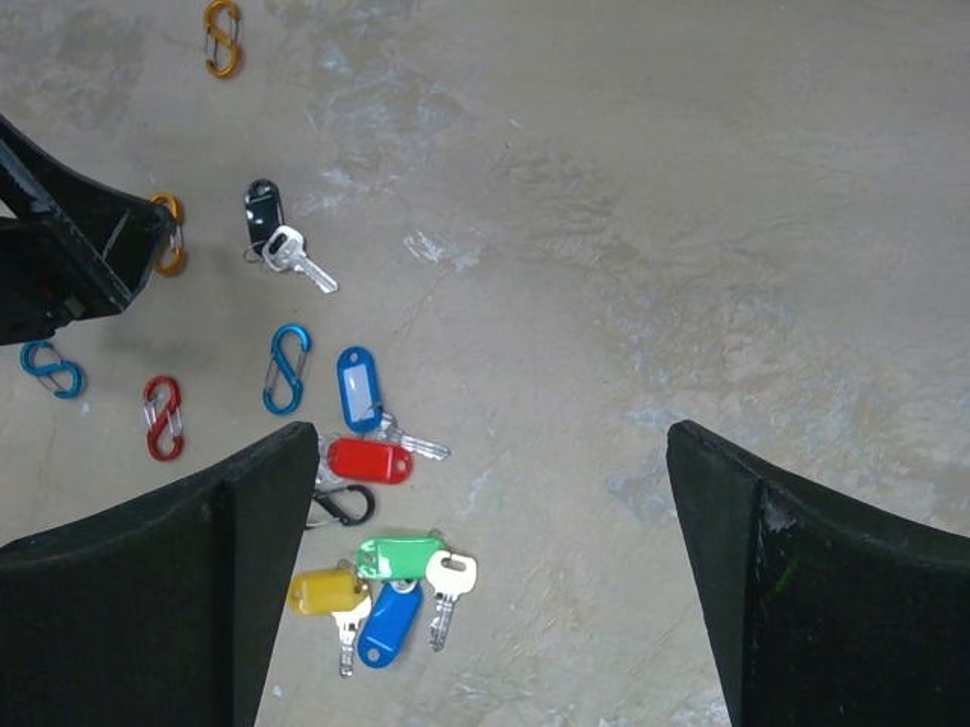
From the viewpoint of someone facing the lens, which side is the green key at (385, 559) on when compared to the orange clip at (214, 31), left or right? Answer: left
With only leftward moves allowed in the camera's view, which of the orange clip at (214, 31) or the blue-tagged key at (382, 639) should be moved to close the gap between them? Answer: the blue-tagged key
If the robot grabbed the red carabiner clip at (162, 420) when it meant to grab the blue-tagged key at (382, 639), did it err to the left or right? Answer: left
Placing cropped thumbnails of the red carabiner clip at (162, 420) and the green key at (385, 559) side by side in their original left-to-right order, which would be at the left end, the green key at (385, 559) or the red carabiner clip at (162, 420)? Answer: the red carabiner clip
